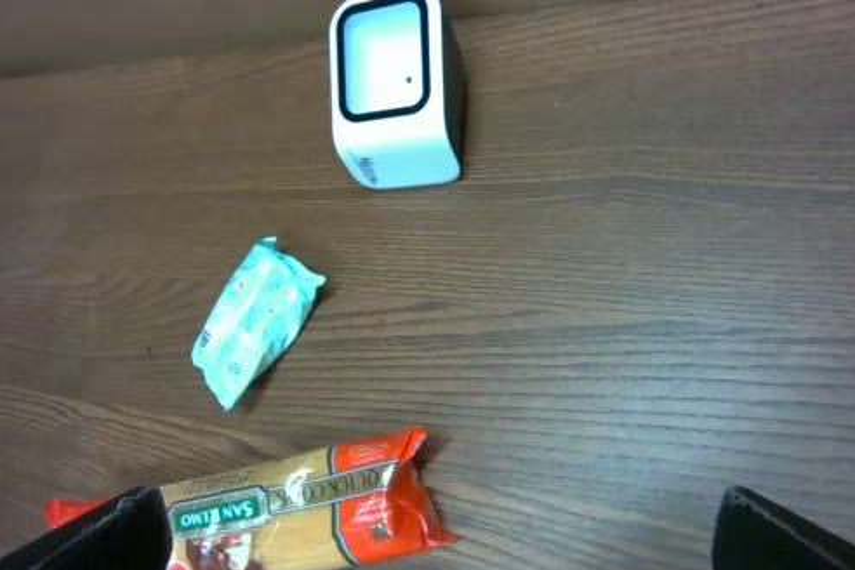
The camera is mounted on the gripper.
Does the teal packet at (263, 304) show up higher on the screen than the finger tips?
yes
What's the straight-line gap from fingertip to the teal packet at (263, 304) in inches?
14.8 inches
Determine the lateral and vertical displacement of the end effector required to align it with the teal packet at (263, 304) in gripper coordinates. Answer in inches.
left: 5.5 inches, down: 4.3 inches
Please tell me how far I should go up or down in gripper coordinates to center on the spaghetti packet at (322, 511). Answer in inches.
down: 7.6 inches
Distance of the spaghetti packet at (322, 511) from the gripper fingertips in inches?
11.3 inches
